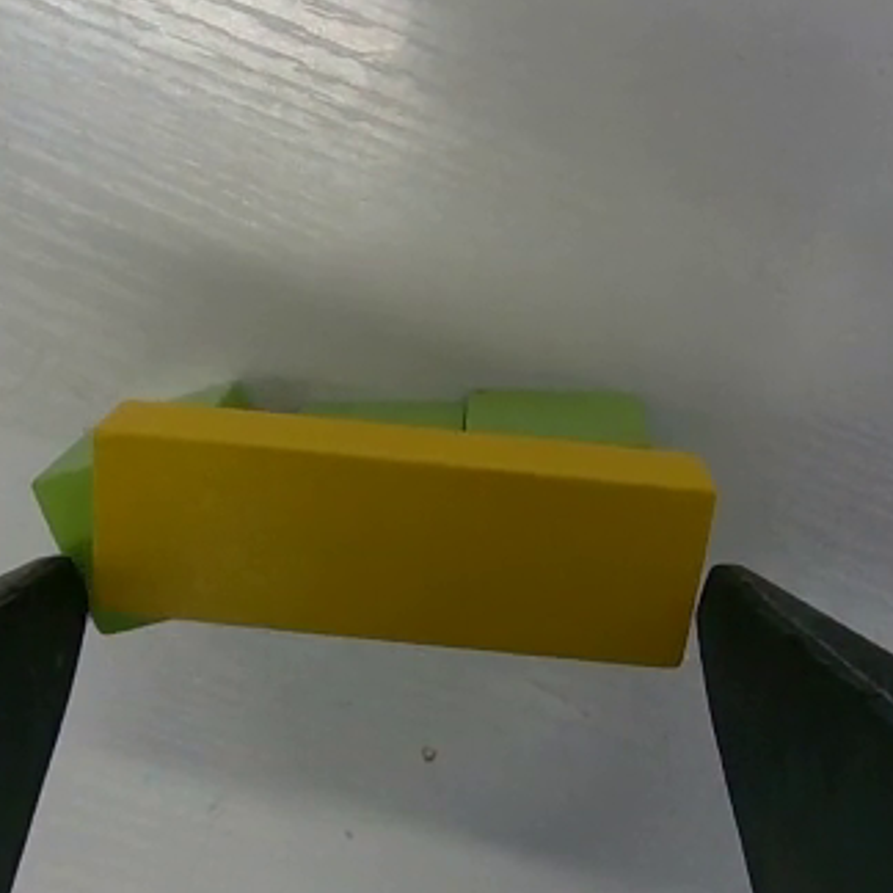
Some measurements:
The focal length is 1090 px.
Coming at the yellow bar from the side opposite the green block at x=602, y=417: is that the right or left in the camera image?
left
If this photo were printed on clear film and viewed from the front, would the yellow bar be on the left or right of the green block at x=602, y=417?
left
